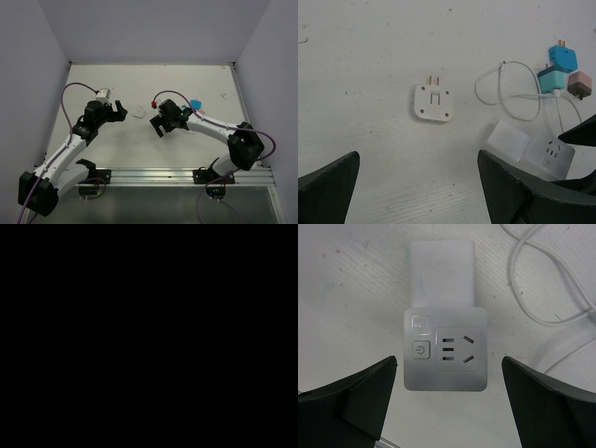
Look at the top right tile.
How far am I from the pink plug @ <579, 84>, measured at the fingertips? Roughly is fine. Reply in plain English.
Estimated at 44cm.

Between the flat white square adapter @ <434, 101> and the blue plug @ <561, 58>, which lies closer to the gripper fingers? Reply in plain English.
The flat white square adapter is nearest.

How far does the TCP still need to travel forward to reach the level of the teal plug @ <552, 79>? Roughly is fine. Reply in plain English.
It's 24cm.

